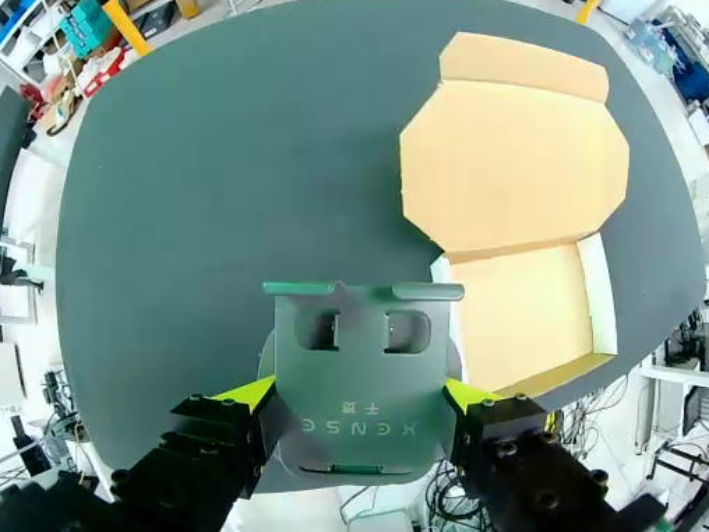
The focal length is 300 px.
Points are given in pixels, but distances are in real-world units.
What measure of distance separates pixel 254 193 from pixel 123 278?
197 mm

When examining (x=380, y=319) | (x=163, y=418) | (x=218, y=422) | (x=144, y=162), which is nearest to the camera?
(x=218, y=422)

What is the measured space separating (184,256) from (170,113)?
8.42 inches

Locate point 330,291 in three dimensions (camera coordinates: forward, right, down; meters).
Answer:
(0.088, -0.007, 0.007)

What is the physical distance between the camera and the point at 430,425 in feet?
0.305

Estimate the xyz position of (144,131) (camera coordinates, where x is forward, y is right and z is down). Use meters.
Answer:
(0.306, -0.296, -0.190)

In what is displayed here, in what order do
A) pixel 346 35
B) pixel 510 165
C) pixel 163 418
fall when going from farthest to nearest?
pixel 346 35 > pixel 163 418 > pixel 510 165

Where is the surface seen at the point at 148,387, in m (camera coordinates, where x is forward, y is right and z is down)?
(0.257, -0.237, 0.138)

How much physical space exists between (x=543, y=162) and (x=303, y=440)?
9.97 inches

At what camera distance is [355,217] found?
11.06 inches

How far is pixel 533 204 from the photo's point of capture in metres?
0.214

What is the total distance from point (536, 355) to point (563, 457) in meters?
0.254

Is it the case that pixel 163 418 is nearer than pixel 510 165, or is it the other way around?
pixel 510 165

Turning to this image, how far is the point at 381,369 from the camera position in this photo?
0.298 feet

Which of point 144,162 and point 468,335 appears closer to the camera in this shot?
point 468,335

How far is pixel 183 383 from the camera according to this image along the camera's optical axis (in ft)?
0.847

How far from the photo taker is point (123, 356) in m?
0.262

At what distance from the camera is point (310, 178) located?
0.288 metres

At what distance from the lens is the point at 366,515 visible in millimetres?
800

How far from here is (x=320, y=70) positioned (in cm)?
31.1

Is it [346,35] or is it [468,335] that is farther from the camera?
[346,35]

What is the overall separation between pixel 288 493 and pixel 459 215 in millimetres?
1233
